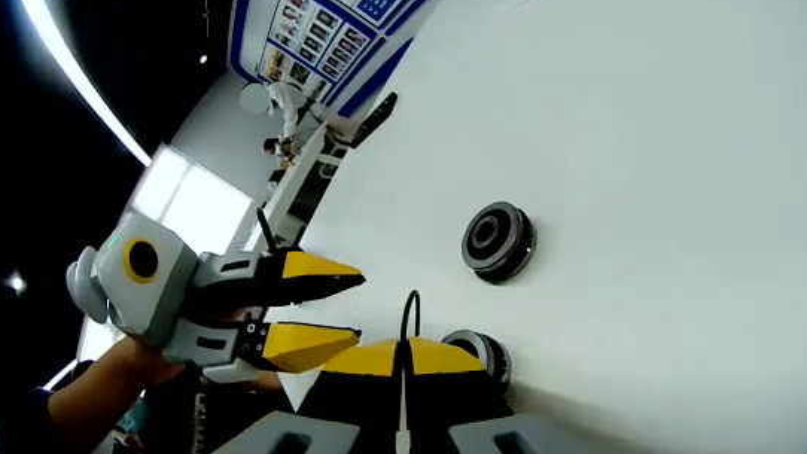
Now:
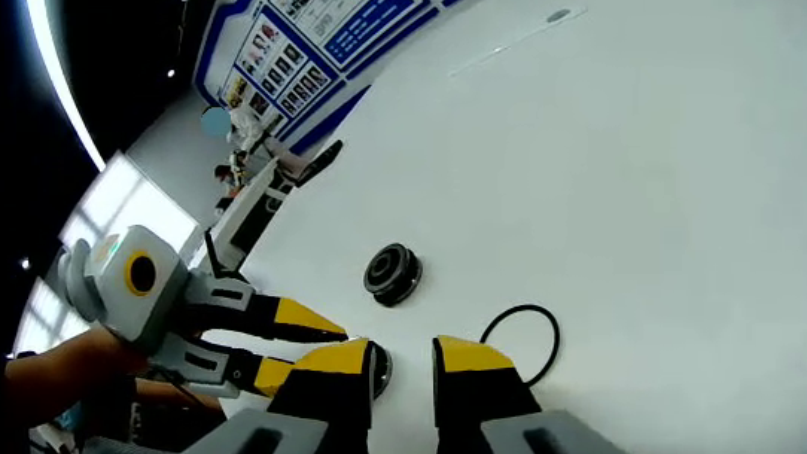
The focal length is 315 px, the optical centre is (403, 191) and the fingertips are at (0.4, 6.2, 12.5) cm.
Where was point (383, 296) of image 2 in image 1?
[491, 273]
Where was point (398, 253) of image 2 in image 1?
[506, 216]
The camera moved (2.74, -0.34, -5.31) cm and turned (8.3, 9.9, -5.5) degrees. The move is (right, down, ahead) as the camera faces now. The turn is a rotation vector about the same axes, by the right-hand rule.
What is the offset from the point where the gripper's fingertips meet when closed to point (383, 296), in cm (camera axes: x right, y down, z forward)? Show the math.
Match in image 1: (491, 273)
Lens distortion: too large to triangulate
Depth by eye ~ 20.9 cm
Right of the camera ~ -1.4 cm
Down from the camera ~ 7.3 cm
From the fingertips = (right, down, depth) - fingertips = (-1.4, 7.3, 20.9) - (0.4, 6.2, 12.5) = (-1.8, 1.1, 8.4) cm
Between the fingers? no
